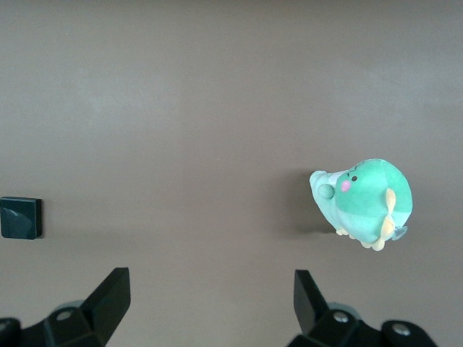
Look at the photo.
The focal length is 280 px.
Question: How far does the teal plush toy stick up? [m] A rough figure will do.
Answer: Its top is 0.19 metres up.

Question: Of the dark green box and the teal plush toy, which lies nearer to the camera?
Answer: Closer: the teal plush toy

